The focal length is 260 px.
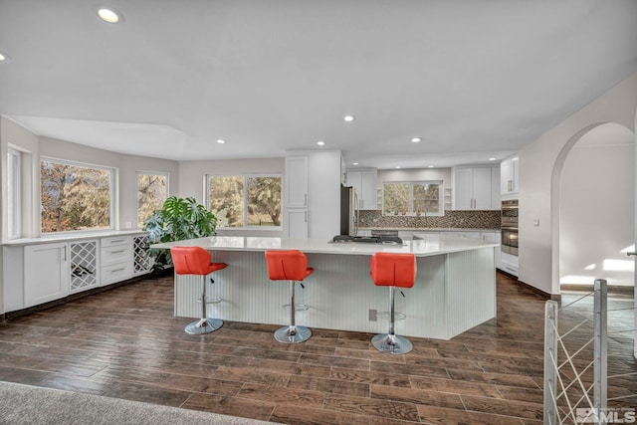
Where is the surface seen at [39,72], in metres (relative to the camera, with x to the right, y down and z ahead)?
(-2.26, -1.14, 2.13)

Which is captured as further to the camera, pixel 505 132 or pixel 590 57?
pixel 505 132

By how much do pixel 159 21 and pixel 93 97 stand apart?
165cm

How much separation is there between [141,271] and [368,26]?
17.4 feet

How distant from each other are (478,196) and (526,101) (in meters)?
3.64

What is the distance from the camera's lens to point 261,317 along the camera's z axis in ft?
9.67

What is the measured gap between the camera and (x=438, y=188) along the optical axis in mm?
6578

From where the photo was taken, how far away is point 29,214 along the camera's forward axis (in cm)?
368

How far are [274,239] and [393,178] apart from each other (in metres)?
4.42

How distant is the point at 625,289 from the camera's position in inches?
155

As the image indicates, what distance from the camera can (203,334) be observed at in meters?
2.68

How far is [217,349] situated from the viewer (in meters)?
2.38

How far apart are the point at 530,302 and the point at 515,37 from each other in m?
3.50

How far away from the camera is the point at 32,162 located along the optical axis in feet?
12.2

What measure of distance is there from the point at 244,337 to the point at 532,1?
327 cm

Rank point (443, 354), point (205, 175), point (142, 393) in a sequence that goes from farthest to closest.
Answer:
point (205, 175) → point (443, 354) → point (142, 393)

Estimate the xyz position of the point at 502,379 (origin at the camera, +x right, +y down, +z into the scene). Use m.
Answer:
(1.36, 1.24, 1.95)

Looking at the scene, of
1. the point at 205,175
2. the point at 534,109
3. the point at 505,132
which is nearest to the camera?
the point at 534,109

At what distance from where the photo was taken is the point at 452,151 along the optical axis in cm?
479

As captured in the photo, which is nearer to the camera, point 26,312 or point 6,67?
point 6,67

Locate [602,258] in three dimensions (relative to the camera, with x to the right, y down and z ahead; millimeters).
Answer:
(4344, 700, 4020)

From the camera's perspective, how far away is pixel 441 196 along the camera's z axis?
652 centimetres

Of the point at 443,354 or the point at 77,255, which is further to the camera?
the point at 77,255
